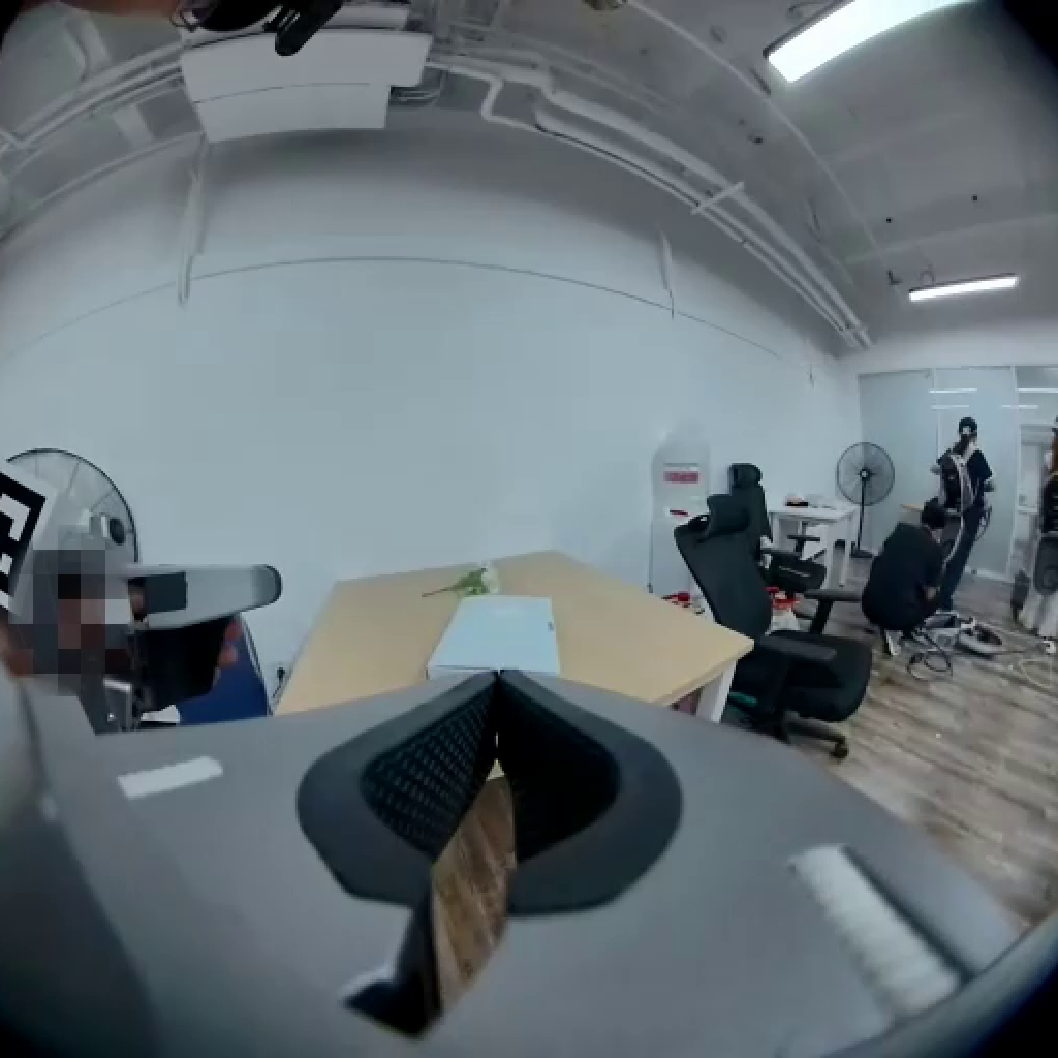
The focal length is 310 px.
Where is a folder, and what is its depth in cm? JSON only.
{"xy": [496, 635], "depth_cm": 62.4}
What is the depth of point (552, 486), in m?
1.416
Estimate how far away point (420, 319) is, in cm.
114.4
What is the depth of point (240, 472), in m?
0.996
